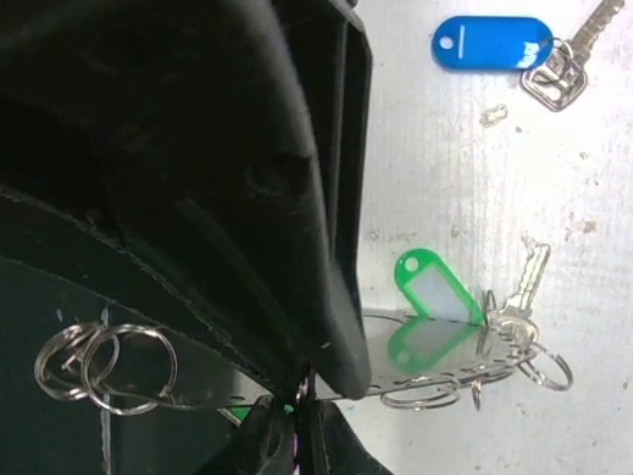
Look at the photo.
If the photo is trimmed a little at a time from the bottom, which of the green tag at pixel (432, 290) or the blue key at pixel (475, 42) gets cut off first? the green tag
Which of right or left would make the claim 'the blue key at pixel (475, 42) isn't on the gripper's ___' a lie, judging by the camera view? right
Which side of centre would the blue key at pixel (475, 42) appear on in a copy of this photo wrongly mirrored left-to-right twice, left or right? right
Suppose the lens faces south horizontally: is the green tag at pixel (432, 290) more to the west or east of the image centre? west
